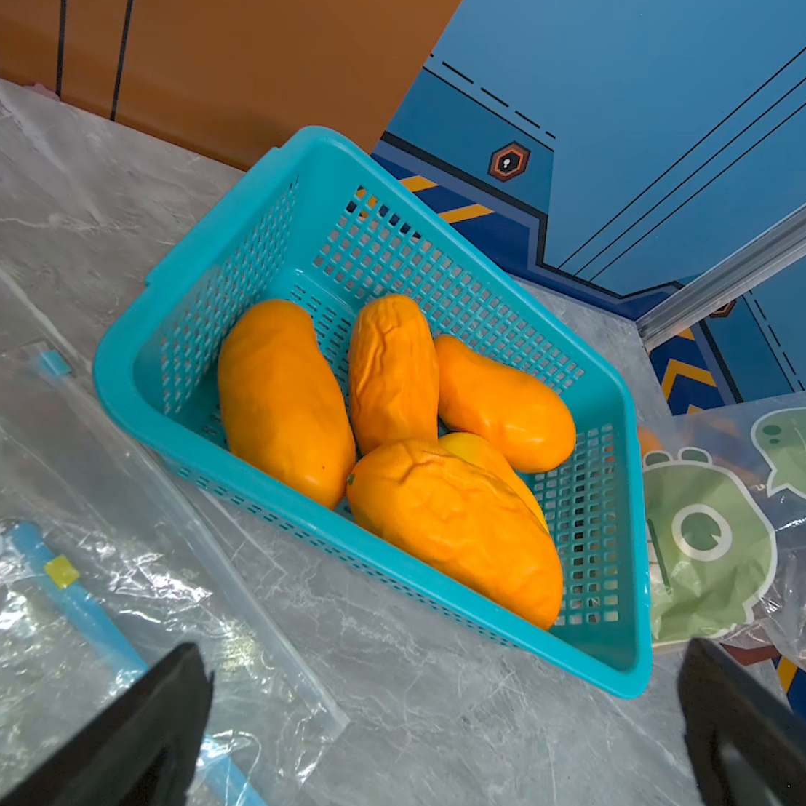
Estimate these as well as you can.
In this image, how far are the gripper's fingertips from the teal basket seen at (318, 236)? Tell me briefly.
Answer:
About 0.358 meters.
